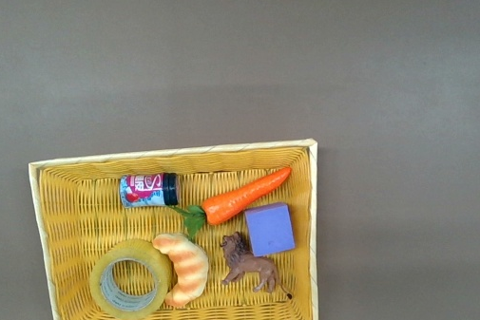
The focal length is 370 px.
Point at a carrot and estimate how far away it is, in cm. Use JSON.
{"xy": [221, 207], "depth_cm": 53.1}
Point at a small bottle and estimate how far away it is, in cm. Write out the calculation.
Location: (156, 190)
Opposite edges: (119, 191), (178, 188)
Span in pixels = √((178 − 119)² + (191 − 188)²) = 59 px
Physical span ≈ 8.1 cm
Distance from the camera = focal length × physical span ÷ span in pixels = 370 × 8.1 ÷ 59 = 50.8 cm
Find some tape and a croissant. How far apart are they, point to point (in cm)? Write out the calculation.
Tape: at (126, 307), depth ≈ 54.6 cm
Croissant: at (190, 259), depth ≈ 54.0 cm
Offset across the image ≈ 12.0 cm
Depth offset = 54.6 − 54.0 = 0.6 cm
Distance = √(offset across the image² + depth offset²) = √(12.0² + 0.6²) = 12.0 cm
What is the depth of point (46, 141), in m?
0.547
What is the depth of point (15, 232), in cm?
56.8
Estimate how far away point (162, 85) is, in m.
0.538
